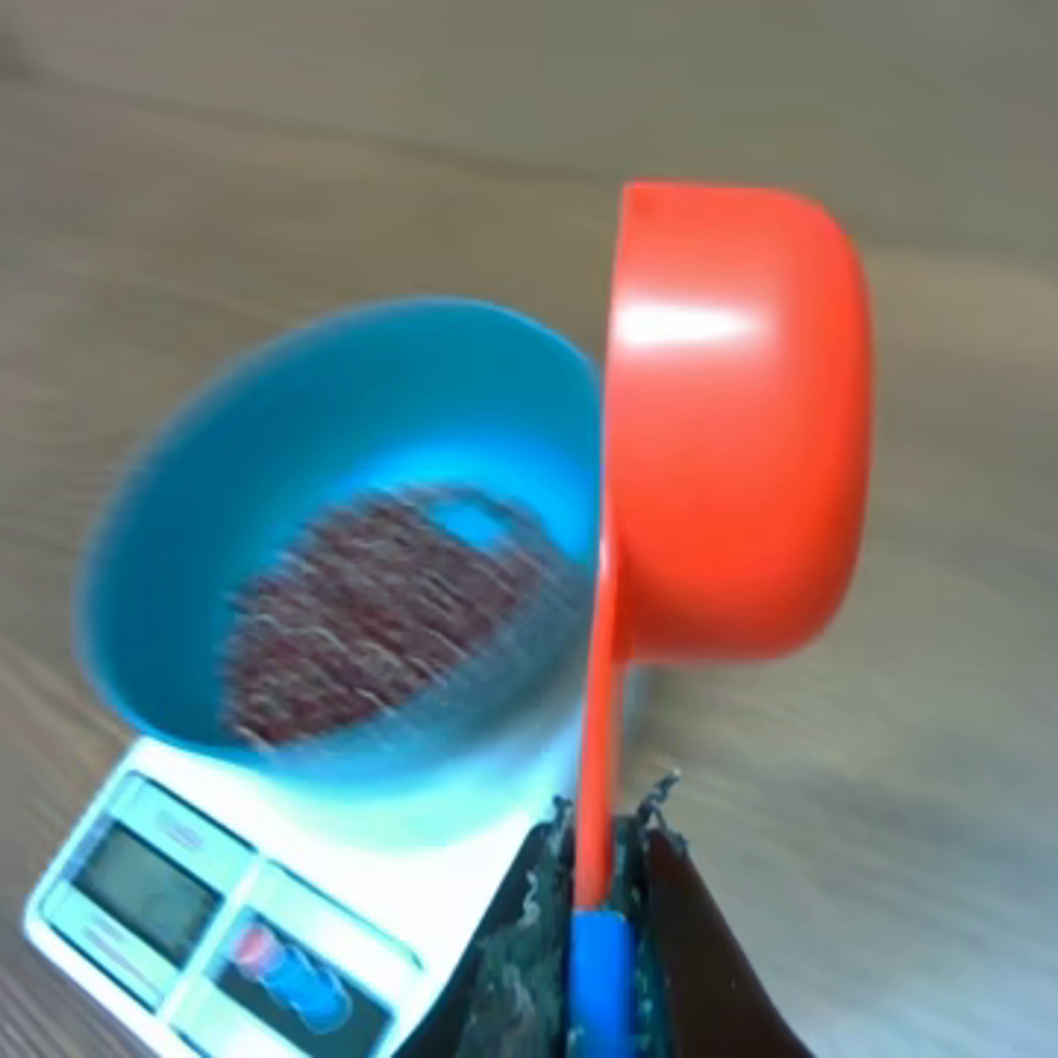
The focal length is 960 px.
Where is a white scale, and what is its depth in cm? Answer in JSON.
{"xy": [260, 900], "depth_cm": 30.1}
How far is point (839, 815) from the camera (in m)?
0.297
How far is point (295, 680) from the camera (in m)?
0.303
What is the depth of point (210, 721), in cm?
28.9
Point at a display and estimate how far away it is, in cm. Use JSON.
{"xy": [136, 883], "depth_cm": 31.7}
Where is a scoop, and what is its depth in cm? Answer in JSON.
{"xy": [736, 386], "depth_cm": 9.4}
